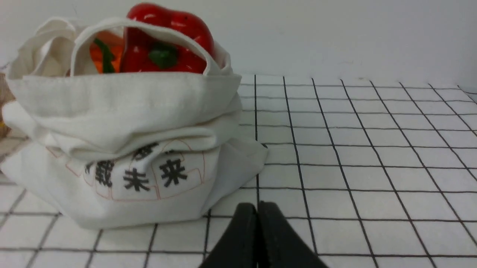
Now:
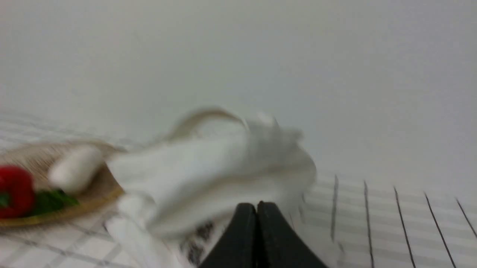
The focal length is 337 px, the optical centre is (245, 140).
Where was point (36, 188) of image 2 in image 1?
out of view
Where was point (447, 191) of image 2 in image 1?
[362, 72]
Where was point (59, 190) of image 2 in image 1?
out of view
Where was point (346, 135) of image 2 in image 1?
[259, 27]
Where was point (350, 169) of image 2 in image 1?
[268, 65]
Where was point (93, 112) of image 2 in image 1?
out of view
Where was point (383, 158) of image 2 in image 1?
[299, 48]
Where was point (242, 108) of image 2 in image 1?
hidden
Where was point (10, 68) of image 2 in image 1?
out of view
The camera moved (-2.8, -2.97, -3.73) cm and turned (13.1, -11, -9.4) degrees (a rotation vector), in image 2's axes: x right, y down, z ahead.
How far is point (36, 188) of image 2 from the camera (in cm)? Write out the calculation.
Match in image 1: out of view, so can't triangulate
Estimated depth ≈ 48.0 cm
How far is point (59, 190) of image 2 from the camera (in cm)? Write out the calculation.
Match in image 1: out of view, so can't triangulate
Estimated depth ≈ 45.6 cm
